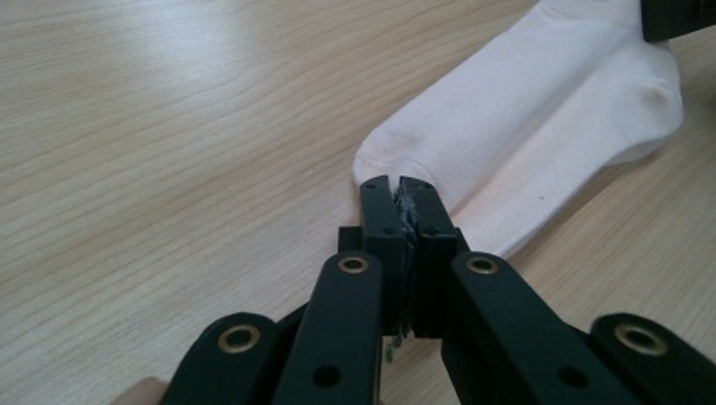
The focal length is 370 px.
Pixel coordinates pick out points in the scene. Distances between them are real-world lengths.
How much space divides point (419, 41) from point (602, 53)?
0.310 ft

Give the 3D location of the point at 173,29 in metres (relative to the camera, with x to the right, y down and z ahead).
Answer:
(-0.099, -0.093, 0.194)

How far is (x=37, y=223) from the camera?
0.13 metres

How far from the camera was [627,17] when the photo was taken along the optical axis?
188 millimetres

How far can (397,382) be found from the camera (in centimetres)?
12.0

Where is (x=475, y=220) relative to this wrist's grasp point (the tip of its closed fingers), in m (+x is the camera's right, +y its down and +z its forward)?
(0.035, -0.001, 0.025)

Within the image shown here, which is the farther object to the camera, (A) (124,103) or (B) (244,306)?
(A) (124,103)

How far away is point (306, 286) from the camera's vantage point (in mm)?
133

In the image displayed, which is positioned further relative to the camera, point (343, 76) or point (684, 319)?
point (343, 76)

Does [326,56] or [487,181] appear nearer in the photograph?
[487,181]

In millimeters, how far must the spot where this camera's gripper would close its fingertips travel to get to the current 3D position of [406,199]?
17

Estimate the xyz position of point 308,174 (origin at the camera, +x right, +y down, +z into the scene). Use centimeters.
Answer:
(-2.1, -1.2, 15.8)

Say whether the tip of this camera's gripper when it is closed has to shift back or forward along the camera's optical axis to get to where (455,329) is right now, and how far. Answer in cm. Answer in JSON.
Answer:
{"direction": "back", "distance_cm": 4.0}

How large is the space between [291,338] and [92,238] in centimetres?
10.8

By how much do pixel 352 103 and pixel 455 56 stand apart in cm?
7.5

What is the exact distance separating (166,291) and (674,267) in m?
0.20

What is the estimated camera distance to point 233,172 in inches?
6.05

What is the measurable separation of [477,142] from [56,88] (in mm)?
187

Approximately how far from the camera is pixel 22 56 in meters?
0.17

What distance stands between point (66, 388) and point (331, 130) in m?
0.13

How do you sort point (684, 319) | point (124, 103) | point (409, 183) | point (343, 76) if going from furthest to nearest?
point (343, 76), point (124, 103), point (684, 319), point (409, 183)

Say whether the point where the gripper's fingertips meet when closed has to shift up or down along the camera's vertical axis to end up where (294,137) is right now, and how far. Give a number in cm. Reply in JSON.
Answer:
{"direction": "up", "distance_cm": 3.7}

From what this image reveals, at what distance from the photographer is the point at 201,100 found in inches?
6.76

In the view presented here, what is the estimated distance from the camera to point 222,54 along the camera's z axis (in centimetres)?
18.9

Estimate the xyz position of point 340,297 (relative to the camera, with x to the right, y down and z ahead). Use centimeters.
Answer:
(-0.3, 1.7, 6.5)

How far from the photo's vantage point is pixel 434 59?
0.21 meters

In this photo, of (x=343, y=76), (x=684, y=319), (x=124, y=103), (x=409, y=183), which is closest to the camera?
(x=409, y=183)
